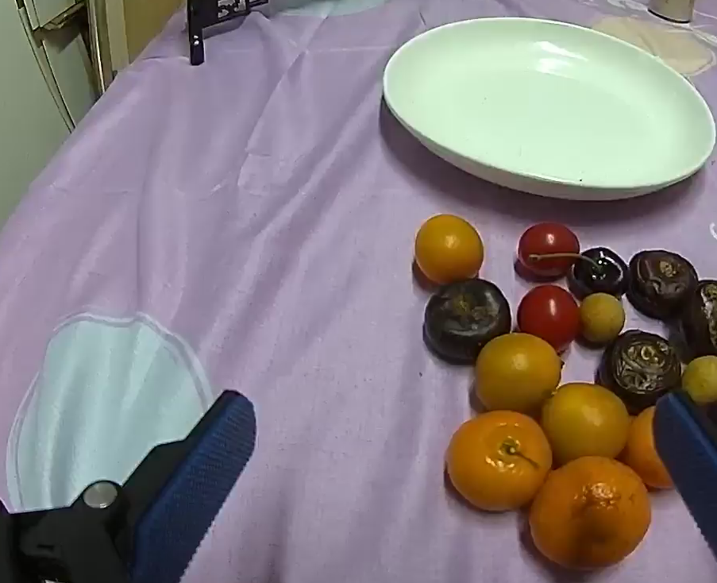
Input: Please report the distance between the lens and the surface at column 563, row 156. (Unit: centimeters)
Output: Roughly 30.2 cm.
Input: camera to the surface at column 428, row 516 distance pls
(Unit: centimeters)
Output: I'd say 18.0 cm.
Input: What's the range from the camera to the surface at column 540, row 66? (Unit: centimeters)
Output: It's 38.2 cm away.
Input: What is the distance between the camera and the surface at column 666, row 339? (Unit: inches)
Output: About 8.4 in.
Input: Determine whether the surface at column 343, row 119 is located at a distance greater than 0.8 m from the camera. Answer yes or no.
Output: No
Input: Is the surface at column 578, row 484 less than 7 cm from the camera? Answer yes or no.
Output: No
